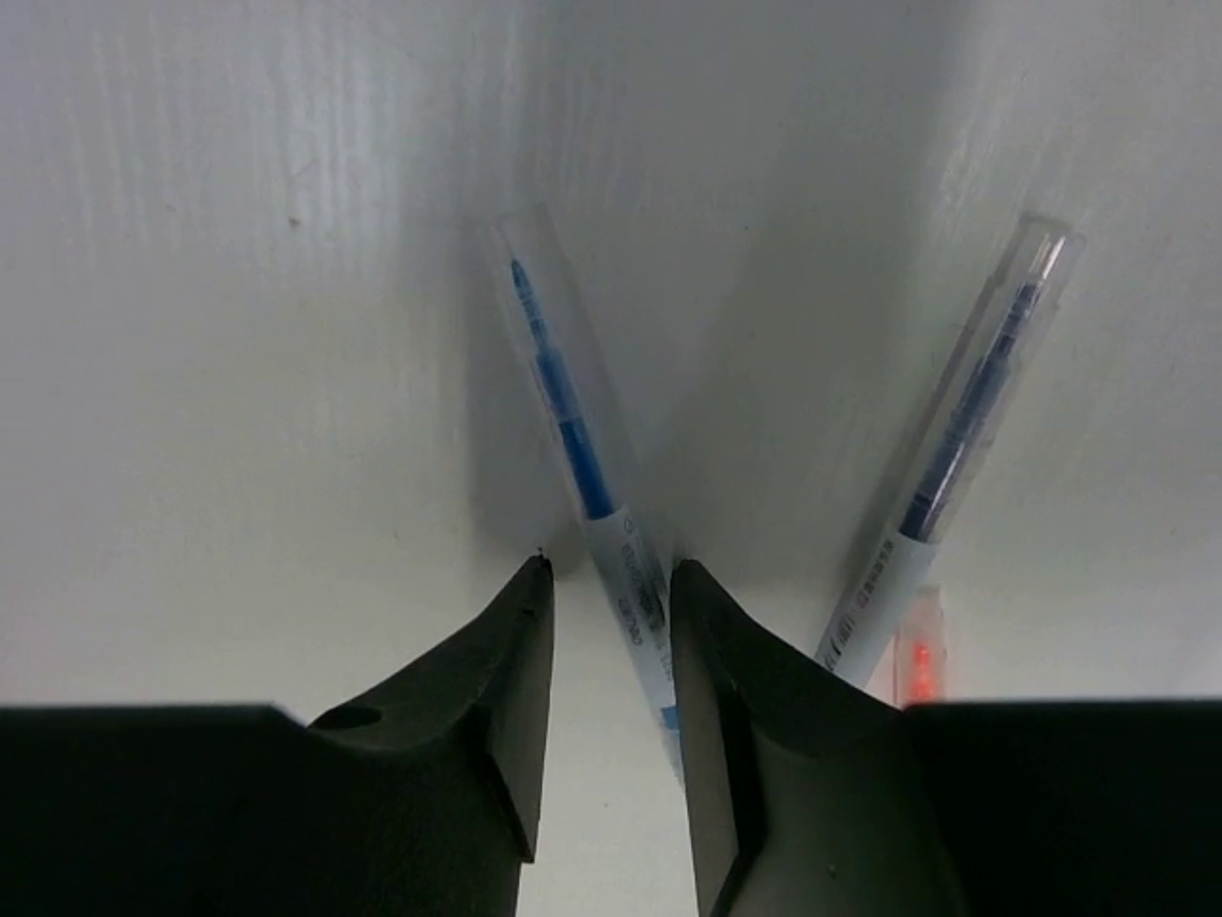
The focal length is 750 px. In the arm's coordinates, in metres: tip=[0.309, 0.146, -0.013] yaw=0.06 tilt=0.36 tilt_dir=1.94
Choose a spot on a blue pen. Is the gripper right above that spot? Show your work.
Blue pen: pixel (1016, 306)
Where the gripper would land: (610, 577)
Error right in the picture: about 0.065 m
Error up in the picture: about 0.057 m
Picture right, in the arm's axes = (cos(yaw), sin(yaw)) = (cos(0.06), sin(0.06)) = (0.998, 0.060)
Picture up, in the arm's axes = (-sin(yaw), cos(yaw)) = (-0.060, 0.998)
Move = error right * picture right + error up * picture up = 0.065 * (0.998, 0.060) + 0.057 * (-0.060, 0.998) = (0.061, 0.061) m
Goal = tip + move = (0.309, 0.146) + (0.061, 0.061) = (0.370, 0.207) m
Distance to move = sqrt(0.061^2 + 0.061^2) = 0.086 m
Lined up (within 0.02 m)? 0.086 >= 0.02, so no
